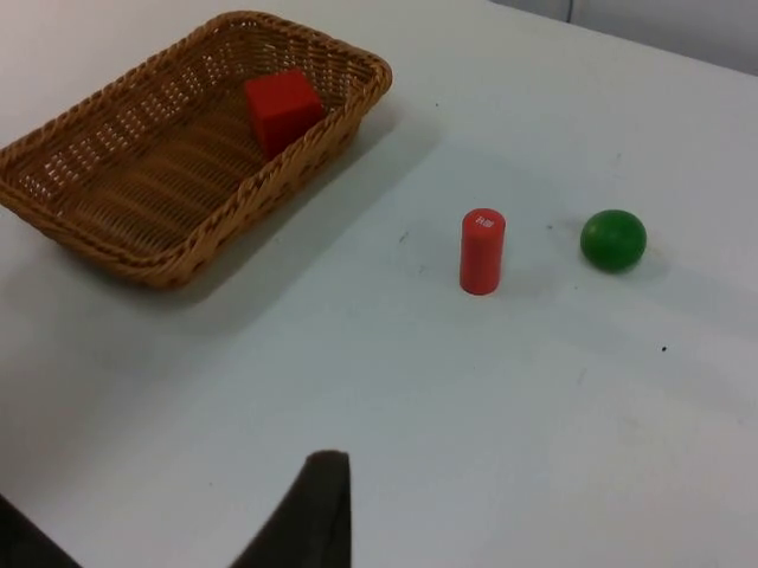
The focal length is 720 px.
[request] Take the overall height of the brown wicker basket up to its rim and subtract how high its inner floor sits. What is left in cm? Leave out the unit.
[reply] 5.3
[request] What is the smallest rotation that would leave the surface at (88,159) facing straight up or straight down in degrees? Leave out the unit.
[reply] 72
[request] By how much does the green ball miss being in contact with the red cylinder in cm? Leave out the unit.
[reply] 6.2
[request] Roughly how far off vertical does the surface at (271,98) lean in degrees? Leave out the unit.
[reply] 89
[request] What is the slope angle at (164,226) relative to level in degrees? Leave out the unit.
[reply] 0
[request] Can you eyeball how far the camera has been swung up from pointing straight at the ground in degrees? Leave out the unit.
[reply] 43
